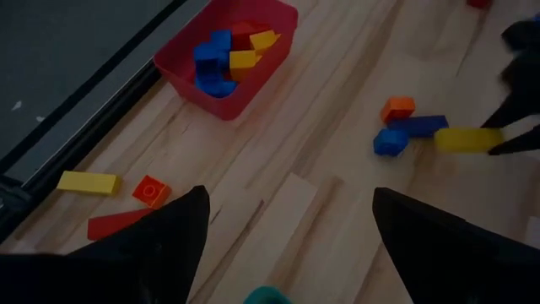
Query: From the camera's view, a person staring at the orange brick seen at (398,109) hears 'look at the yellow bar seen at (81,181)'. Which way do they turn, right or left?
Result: left
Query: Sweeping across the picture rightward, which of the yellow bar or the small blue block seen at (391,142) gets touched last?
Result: the small blue block
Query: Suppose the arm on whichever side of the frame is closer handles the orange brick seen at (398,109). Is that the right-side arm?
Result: yes
